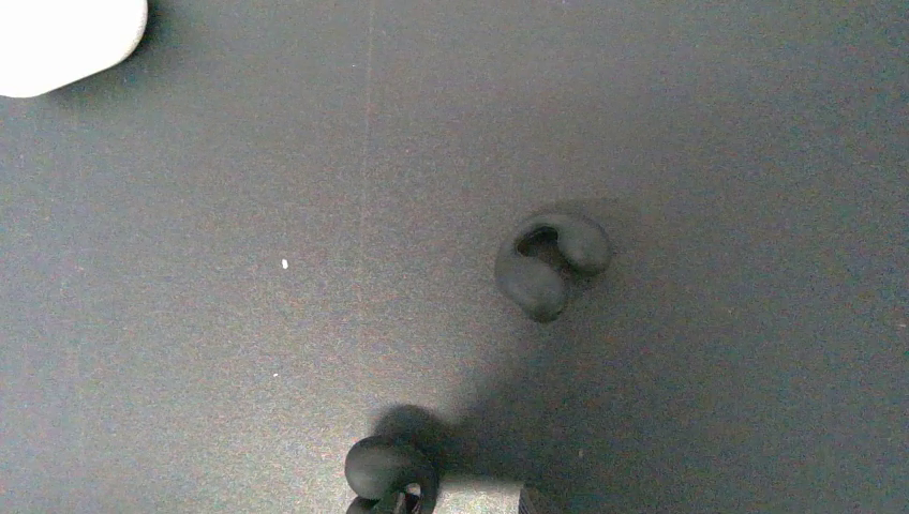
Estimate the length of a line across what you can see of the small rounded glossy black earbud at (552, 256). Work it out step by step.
Physical span ~ 2.5 cm
Edges: (511, 298), (589, 220)
Apparent span = sqrt((589 - 511)**2 + (298 - 220)**2) = 110 px
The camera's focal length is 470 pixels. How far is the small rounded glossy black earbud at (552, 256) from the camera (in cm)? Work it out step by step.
Depth = focal length * physical span / apparent span = 470 * 2.5 / 110 = 10.7 cm
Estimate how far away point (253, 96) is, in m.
0.14
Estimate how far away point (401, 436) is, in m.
0.12
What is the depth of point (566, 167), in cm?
11.3
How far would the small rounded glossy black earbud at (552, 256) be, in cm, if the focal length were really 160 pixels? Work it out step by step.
Depth = focal length * physical span / apparent span = 160 * 2.5 / 110 = 3.6 cm
